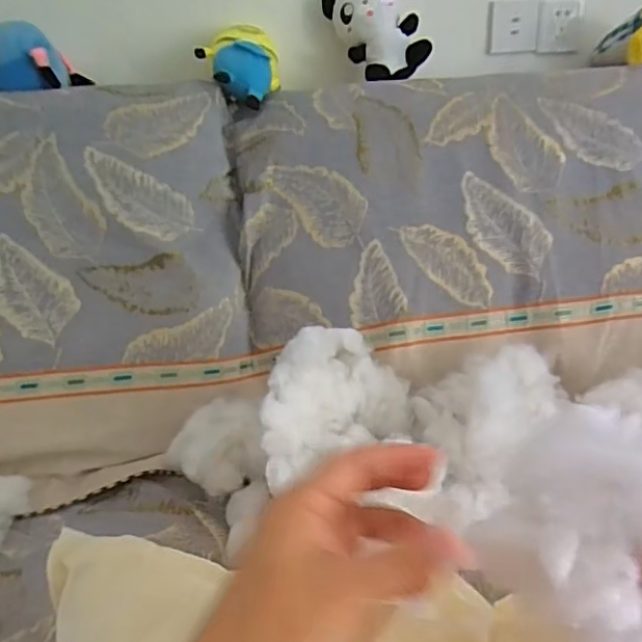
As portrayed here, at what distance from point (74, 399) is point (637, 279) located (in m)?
0.828

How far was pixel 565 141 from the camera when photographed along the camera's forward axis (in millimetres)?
900

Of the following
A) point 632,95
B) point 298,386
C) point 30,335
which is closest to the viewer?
point 298,386

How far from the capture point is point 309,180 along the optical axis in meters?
0.875

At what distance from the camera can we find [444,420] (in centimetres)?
73.0

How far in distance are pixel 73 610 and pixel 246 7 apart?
101.3 centimetres

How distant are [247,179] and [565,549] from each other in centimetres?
75.5

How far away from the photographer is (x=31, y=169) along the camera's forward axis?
0.844m

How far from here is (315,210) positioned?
0.868m

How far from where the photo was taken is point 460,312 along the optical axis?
0.841 m

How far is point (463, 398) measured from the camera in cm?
74.9

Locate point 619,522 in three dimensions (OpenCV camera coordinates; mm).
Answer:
(122, 82, 237)

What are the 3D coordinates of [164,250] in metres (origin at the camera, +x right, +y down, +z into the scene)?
(-0.231, -0.104, 0.854)

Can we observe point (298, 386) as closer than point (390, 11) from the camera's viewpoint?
Yes

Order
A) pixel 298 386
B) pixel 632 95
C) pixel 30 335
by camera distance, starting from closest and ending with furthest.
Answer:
1. pixel 298 386
2. pixel 30 335
3. pixel 632 95

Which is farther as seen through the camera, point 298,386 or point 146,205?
point 146,205

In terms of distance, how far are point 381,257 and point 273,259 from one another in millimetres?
164

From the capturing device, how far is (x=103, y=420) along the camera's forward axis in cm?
80.3

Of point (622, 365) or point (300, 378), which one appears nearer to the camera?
point (300, 378)

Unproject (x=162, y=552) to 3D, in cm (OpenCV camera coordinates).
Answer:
(-10.4, 15.2, 38.0)

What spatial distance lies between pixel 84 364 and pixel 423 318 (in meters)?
0.484

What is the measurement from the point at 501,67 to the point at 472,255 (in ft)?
1.649

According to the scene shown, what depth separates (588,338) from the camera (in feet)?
2.763
